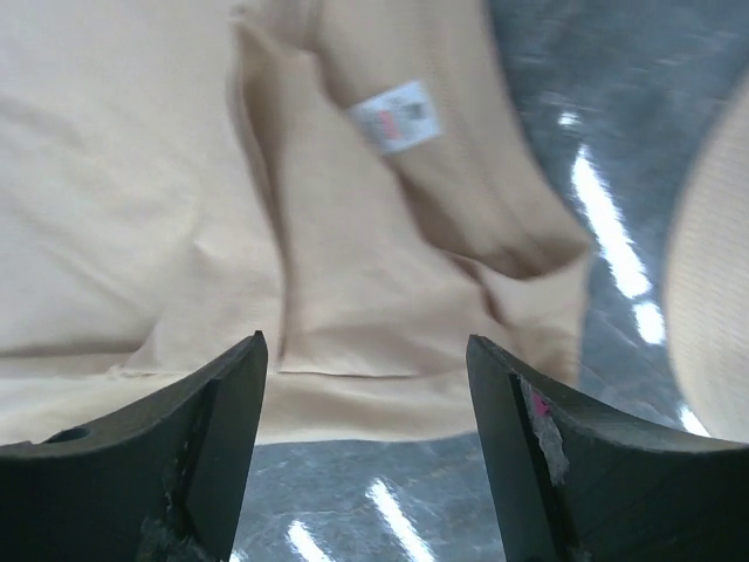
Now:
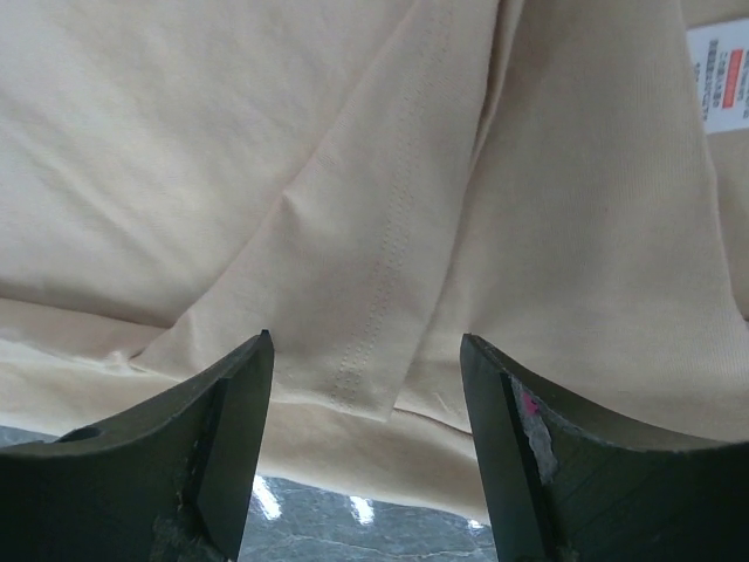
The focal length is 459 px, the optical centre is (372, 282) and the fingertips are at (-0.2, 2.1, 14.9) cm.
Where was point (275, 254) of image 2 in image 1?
[197, 281]
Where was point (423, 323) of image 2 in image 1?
[281, 304]
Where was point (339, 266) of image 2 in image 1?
[227, 278]
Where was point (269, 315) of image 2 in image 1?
[199, 320]
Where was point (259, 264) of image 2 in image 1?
[189, 289]
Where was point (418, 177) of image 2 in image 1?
[253, 214]
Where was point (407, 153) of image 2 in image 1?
[246, 203]
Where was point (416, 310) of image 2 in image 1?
[274, 296]
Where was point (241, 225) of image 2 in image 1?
[175, 268]
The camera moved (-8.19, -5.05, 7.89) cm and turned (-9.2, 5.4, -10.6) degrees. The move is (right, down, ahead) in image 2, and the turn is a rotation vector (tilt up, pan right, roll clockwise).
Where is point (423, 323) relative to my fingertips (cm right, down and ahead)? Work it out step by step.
In image 1: (281, 304)
Lens distortion: small
Corrected for the turn = (281, 304) rotated by (9.2, -5.4, 10.6) degrees = (239, 208)
Parallax in x = 239 - 423 = -184 px
Pixels from centre = 239 - 372 = -133 px
Depth = (focal length * move right - pixels from centre * move ahead) / parallax = (459 * (-8.19) - (-133) * 7.89) / (-184) = (-3759.21 - (-1049.37)) / (-184) = -2709.84 / (-184) = 14.7 cm
Right of the camera = (x - centre x) * depth / focal length = (423 - 372) * 14.7 / 459 = 1.6 cm
Down from the camera = (y - centre y) * depth / focal length = (323 - 282) * 14.7 / 459 = 1.3 cm
Offset = (right, down, depth) - fingertips = (1.6, 1.3, 14.7) - (-0.2, 2.1, 14.9) = (1.8, -0.8, -0.2) cm
Between the fingers? yes
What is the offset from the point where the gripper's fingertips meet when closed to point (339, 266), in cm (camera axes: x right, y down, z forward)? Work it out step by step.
In image 1: (227, 278)
Lens distortion: small
Corrected for the turn = (227, 278) rotated by (9.2, -5.4, 10.6) degrees = (185, 170)
Parallax in x = 185 - 339 = -154 px
Pixels from centre = 185 - 372 = -187 px
Depth = (focal length * move right - pixels from centre * move ahead) / parallax = (459 * (-8.19) - (-187) * 7.89) / (-154) = (-3759.21 - (-1475.43)) / (-154) = -2283.78 / (-154) = 14.8 cm
Right of the camera = (x - centre x) * depth / focal length = (339 - 372) * 14.8 / 459 = -1.1 cm
Down from the camera = (y - centre y) * depth / focal length = (266 - 282) * 14.8 / 459 = -0.5 cm
Offset = (right, down, depth) - fingertips = (-1.1, -0.5, 14.8) - (-0.2, 2.1, 14.9) = (-0.9, -2.6, -0.1) cm
Between the fingers? no
